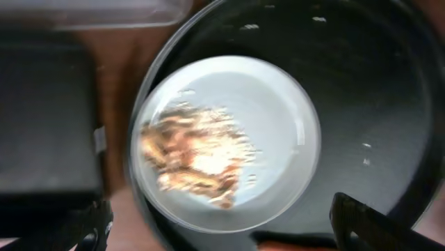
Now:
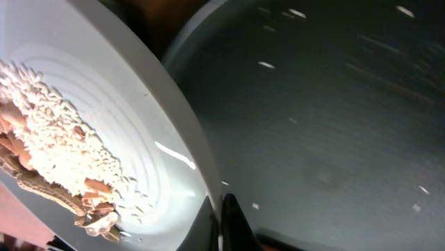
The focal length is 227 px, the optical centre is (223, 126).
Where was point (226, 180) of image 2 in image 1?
hidden
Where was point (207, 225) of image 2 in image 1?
on the gripper
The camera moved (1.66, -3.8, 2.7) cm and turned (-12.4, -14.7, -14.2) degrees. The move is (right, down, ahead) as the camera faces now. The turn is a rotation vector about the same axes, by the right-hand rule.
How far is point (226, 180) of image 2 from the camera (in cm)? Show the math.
In image 1: hidden, so can't triangulate
Estimated depth: about 24.6 cm
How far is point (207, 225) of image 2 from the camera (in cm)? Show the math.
In image 1: it moves with the camera, so can't triangulate
Estimated depth: about 6.7 cm
